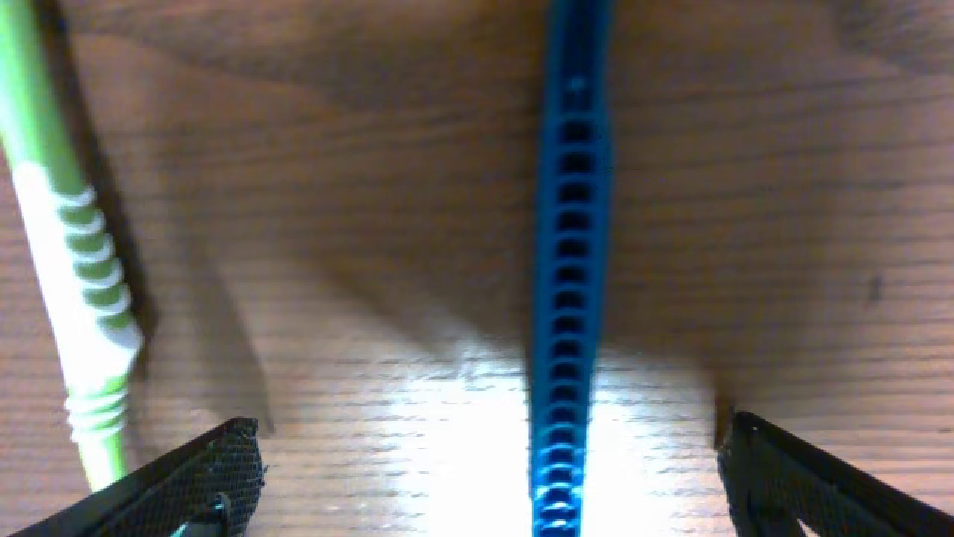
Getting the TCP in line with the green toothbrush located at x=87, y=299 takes 6.7 centimetres to the left and 3.1 centimetres up.
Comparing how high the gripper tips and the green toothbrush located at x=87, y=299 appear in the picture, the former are lower.
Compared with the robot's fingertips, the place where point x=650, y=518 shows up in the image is lower.
